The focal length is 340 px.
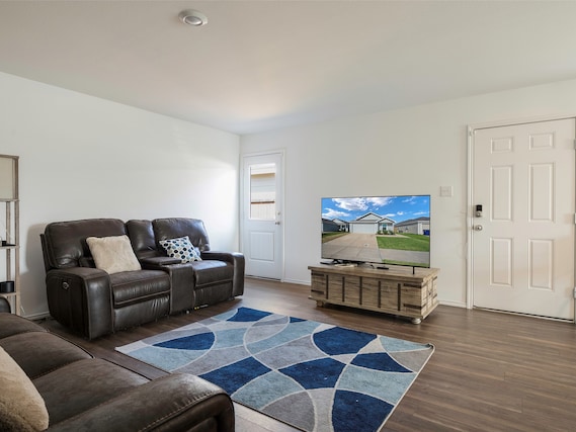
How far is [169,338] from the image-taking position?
292 cm

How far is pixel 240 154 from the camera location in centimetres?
583

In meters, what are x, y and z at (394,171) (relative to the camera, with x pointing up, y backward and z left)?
(0.57, -4.33, -1.36)

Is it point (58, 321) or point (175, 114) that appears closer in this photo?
point (58, 321)

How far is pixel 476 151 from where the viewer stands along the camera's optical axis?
3.79m

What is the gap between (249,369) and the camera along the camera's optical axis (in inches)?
91.5

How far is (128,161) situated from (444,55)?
12.1ft

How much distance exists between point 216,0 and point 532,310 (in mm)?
4047

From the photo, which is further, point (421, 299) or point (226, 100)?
point (226, 100)

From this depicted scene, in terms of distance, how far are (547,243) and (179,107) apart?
4.43 meters

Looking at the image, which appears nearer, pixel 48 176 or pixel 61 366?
pixel 61 366

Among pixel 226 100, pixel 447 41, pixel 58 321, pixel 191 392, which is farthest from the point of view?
pixel 226 100

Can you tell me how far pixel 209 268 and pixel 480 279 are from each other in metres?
3.04

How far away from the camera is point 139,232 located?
3.98 meters

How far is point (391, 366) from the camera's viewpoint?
2.36 m

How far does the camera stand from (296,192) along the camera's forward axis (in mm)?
5183

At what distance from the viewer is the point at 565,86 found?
3.36m

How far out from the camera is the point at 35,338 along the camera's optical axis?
1.65 m

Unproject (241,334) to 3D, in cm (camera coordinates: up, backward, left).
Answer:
(-105, -300, 41)

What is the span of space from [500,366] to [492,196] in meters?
2.02

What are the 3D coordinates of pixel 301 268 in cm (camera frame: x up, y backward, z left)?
(-80, -513, -20)

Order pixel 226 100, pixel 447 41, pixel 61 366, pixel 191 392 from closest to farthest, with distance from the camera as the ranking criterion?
pixel 191 392, pixel 61 366, pixel 447 41, pixel 226 100

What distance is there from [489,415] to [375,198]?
7.72ft
